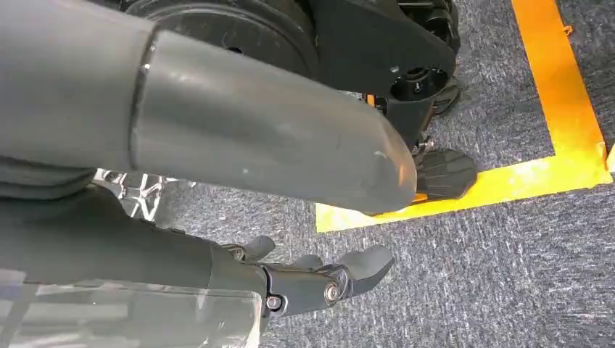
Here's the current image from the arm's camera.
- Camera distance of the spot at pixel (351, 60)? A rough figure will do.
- 10 inches.
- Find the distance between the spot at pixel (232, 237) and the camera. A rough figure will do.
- 36 inches.
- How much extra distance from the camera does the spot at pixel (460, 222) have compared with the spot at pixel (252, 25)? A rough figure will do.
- 16 inches.
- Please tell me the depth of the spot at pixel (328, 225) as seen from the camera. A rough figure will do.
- 29 inches.
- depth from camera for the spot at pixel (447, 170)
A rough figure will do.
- 23 inches.
